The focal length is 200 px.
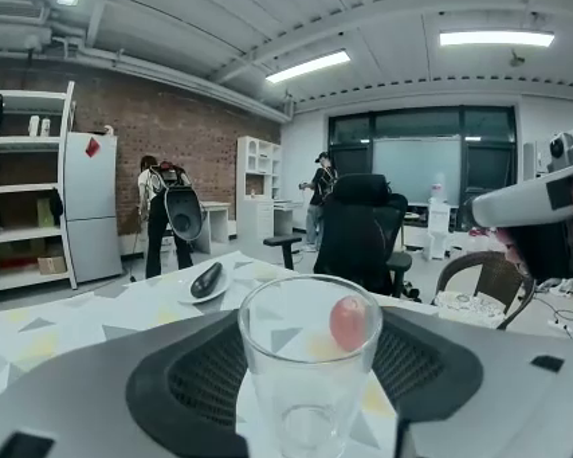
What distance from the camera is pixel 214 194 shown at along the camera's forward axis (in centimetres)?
341.1

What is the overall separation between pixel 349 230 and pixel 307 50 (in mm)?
2635

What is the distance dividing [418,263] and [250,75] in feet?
13.17

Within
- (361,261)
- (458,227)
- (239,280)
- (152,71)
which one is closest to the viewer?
(239,280)

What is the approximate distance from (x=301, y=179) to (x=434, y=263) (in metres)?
3.06

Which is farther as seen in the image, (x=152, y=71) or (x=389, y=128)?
(x=389, y=128)

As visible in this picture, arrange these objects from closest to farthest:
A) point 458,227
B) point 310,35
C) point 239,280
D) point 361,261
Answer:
point 239,280, point 361,261, point 310,35, point 458,227

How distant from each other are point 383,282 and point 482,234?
9.071 ft

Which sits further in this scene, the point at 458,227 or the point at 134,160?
the point at 458,227

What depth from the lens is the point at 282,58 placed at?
237.8cm

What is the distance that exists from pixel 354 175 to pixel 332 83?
302.5 centimetres

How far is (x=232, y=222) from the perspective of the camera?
3784mm

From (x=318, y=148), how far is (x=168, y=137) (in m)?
2.83

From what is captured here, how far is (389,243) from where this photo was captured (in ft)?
3.40

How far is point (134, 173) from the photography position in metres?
2.37

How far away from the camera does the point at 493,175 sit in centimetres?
231.1

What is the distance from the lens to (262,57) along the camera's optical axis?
212.6 cm

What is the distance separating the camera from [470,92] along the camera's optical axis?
206.2 centimetres

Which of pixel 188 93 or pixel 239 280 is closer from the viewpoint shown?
pixel 239 280

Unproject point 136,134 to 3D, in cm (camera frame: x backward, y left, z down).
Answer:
(-226.6, 206.1, -121.7)

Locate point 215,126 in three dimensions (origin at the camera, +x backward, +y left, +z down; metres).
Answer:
(-3.193, 1.262, -1.742)

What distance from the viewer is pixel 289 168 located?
4470mm

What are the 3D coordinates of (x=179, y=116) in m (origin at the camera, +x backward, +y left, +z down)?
(-2.672, 1.678, -1.684)
